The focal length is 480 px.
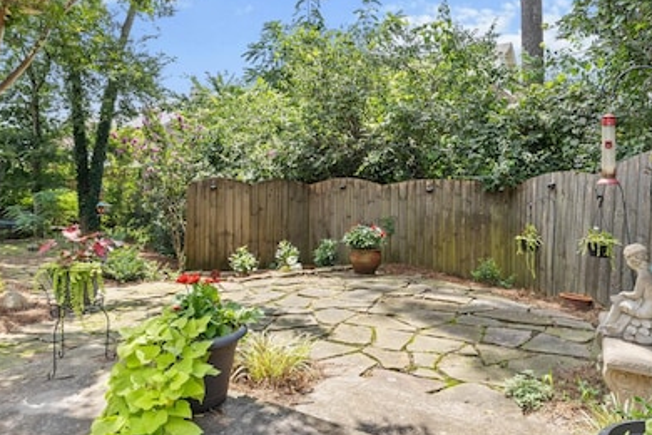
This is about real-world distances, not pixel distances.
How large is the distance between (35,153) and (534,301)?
11513mm

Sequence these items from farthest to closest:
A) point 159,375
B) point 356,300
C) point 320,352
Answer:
point 356,300 → point 320,352 → point 159,375

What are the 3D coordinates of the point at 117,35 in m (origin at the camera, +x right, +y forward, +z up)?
(-5.34, 12.28, 4.69)

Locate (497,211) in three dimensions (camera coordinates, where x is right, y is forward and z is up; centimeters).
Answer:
(219, 605, 9)

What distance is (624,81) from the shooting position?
15.9ft

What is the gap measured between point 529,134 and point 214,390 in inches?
210

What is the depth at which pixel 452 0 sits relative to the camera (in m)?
7.97

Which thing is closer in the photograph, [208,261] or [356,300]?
[356,300]

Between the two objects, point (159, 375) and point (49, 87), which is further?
point (49, 87)

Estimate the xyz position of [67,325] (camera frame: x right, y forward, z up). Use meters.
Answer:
(-2.20, 4.28, -0.91)

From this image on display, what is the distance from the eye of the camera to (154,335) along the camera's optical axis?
7.07 ft

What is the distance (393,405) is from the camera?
8.52 ft

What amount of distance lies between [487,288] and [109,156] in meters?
10.1

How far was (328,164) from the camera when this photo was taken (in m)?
7.94

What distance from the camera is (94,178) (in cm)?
1184

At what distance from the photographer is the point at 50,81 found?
11.8m

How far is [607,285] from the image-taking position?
14.7ft

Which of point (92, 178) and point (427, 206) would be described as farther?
point (92, 178)

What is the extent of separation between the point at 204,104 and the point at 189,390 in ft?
28.0

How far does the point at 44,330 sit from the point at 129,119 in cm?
916

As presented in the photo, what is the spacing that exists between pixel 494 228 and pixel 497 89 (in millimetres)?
2473

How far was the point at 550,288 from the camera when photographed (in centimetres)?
532

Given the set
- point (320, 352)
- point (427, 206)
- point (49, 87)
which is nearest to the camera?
point (320, 352)
